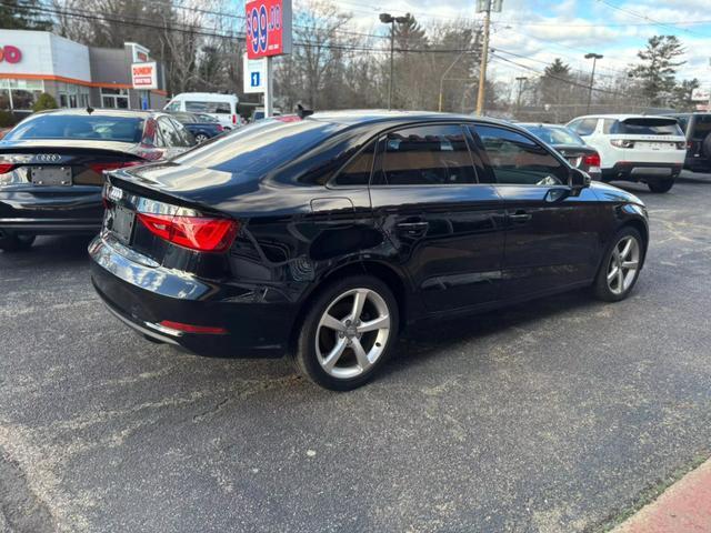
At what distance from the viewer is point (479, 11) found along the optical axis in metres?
28.2

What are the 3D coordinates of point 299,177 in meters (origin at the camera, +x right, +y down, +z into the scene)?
(-0.30, -0.48, 2.93)

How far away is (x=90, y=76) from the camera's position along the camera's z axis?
39.2 m

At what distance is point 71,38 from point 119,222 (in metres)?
59.4

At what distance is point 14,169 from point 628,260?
5735 mm

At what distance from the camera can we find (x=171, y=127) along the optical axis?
263 inches

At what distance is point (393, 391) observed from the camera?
3260 mm

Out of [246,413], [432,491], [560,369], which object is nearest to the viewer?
[432,491]

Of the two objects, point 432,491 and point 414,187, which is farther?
point 414,187

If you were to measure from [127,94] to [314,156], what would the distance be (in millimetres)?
42976

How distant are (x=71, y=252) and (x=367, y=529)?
512cm

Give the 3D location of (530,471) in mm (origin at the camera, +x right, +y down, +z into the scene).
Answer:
(824, 966, 2549)

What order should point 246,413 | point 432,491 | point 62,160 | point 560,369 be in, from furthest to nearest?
point 62,160 → point 560,369 → point 246,413 → point 432,491

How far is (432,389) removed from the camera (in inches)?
130

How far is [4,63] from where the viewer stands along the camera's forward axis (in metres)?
31.1

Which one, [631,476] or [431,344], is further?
[431,344]

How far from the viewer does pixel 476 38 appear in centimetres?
4850

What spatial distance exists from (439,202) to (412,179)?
0.73 ft

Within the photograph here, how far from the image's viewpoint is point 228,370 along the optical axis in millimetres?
3426

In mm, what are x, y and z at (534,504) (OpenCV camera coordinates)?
(772, 1026, 2328)

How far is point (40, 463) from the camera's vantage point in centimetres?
247

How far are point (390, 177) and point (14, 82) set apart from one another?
36.0 metres

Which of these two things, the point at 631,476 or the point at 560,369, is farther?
the point at 560,369
